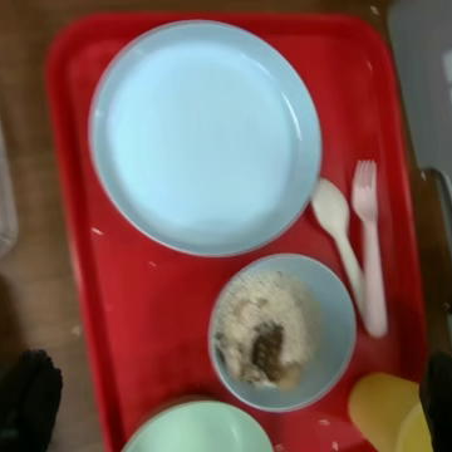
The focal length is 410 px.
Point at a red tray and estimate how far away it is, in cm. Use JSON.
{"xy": [148, 288], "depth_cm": 32.5}
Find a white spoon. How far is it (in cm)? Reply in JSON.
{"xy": [330, 205], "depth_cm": 36.5}
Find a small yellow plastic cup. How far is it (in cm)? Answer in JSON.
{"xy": [386, 412], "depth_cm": 32.4}
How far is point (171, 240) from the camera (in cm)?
31.6
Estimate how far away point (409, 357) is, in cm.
39.3
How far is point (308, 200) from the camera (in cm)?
35.0
